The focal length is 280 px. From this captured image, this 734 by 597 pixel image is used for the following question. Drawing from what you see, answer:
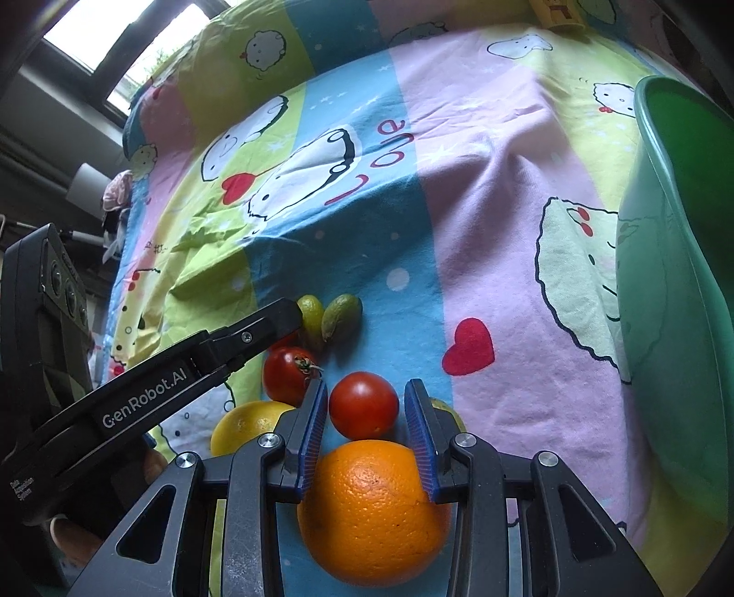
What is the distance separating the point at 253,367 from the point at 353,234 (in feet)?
0.35

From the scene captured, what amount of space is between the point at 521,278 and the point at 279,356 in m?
0.12

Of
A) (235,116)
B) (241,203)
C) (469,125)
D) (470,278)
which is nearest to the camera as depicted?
(470,278)

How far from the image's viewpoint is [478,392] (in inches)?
4.35

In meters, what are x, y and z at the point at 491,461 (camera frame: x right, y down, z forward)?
(0.035, 0.041, 0.065)

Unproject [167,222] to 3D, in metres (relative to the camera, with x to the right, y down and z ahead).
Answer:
(-0.277, -0.128, 0.311)

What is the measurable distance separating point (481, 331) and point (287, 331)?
9.2cm

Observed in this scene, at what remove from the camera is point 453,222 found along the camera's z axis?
0.13 meters

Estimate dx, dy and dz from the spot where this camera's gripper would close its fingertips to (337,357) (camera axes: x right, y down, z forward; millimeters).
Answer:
(-16, -14, 20)

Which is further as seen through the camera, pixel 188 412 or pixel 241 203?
pixel 241 203

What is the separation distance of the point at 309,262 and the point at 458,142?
111mm

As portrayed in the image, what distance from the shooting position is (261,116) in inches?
11.54

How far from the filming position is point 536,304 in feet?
0.32

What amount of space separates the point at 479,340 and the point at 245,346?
0.332 feet

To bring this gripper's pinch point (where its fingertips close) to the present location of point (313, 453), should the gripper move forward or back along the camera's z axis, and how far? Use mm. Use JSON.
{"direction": "back", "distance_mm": 47}

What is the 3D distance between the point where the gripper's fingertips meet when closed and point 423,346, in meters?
0.03

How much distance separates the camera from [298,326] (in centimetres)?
14.4

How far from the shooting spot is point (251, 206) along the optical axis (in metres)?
0.21

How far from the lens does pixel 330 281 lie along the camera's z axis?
0.16 metres

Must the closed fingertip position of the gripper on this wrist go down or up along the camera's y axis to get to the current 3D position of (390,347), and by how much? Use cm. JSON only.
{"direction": "up", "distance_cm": 2.0}

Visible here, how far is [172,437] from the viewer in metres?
0.17

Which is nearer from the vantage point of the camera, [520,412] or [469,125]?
[520,412]

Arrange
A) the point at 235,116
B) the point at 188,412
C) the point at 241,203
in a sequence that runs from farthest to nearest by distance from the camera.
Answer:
the point at 235,116, the point at 241,203, the point at 188,412

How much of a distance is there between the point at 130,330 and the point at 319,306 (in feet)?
1.04

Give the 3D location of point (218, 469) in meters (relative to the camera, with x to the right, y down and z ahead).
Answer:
(-0.042, 0.045, 0.065)

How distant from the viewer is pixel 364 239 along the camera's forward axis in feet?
0.48

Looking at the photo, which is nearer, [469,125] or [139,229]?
[469,125]
